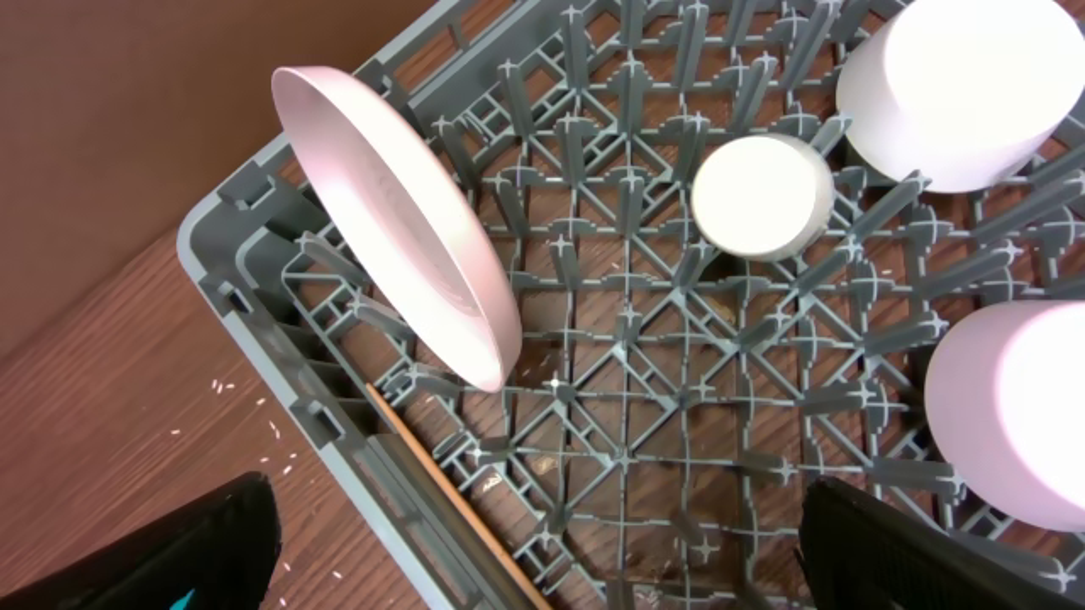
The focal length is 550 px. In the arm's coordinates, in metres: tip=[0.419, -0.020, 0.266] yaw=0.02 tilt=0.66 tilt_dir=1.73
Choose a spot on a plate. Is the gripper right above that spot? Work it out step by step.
Plate: pixel (407, 238)
Going straight down, the gripper lands at: (584, 449)
Offset right in the image ≈ -0.098 m
Offset up in the image ≈ 0.119 m
Image right, in the arm's axes = (cos(yaw), sin(yaw)) = (cos(0.02), sin(0.02)) = (1.000, 0.020)
Image up, in the arm's axes = (-sin(yaw), cos(yaw)) = (-0.020, 1.000)
Move = offset right × image right + offset up × image up = -0.098 × (1.000, 0.020) + 0.119 × (-0.020, 1.000) = (-0.100, 0.117) m
New position = tip + move = (0.419, -0.020) + (-0.100, 0.117) = (0.319, 0.097) m
Distance to move = √((-0.100)² + 0.117²) = 0.154 m
Lined up (within 0.02 m)? 0.154 ≥ 0.02, so no
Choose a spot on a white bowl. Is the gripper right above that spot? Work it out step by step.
White bowl: pixel (958, 85)
Going straight down, the gripper lands at: (584, 449)
Offset right in the image ≈ 0.202 m
Offset up in the image ≈ 0.188 m
Image right, in the arm's axes = (cos(yaw), sin(yaw)) = (cos(0.02), sin(0.02)) = (1.000, 0.020)
Image up, in the arm's axes = (-sin(yaw), cos(yaw)) = (-0.020, 1.000)
Move = offset right × image right + offset up × image up = 0.202 × (1.000, 0.020) + 0.188 × (-0.020, 1.000) = (0.198, 0.192) m
New position = tip + move = (0.419, -0.020) + (0.198, 0.192) = (0.617, 0.172) m
Distance to move = √(0.198² + 0.192²) = 0.276 m
Lined up (within 0.02 m)? 0.276 ≥ 0.02, so no
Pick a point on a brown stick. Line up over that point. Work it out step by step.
Brown stick: pixel (458, 499)
Going straight down, the gripper lands at: (584, 449)
Offset right in the image ≈ -0.078 m
Offset up in the image ≈ -0.030 m
Image right, in the arm's axes = (cos(yaw), sin(yaw)) = (cos(0.02), sin(0.02)) = (1.000, 0.020)
Image up, in the arm's axes = (-sin(yaw), cos(yaw)) = (-0.020, 1.000)
Move = offset right × image right + offset up × image up = -0.078 × (1.000, 0.020) + (-0.030) × (-0.020, 1.000) = (-0.077, -0.032) m
New position = tip + move = (0.419, -0.020) + (-0.077, -0.032) = (0.342, -0.052) m
Distance to move = √((-0.077)² + (-0.032)²) = 0.083 m
Lined up before the move (within 0.02 m)? 0.083 ≥ 0.02, so no
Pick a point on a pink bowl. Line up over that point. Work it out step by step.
Pink bowl: pixel (1018, 407)
Going straight down, the gripper lands at: (584, 449)
Offset right in the image ≈ 0.203 m
Offset up in the image ≈ 0.022 m
Image right, in the arm's axes = (cos(yaw), sin(yaw)) = (cos(0.02), sin(0.02)) = (1.000, 0.020)
Image up, in the arm's axes = (-sin(yaw), cos(yaw)) = (-0.020, 1.000)
Move = offset right × image right + offset up × image up = 0.203 × (1.000, 0.020) + 0.022 × (-0.020, 1.000) = (0.203, 0.026) m
New position = tip + move = (0.419, -0.020) + (0.203, 0.026) = (0.622, 0.006) m
Distance to move = √(0.203² + 0.026²) = 0.205 m
Lined up before the move (within 0.02 m)? 0.205 ≥ 0.02, so no
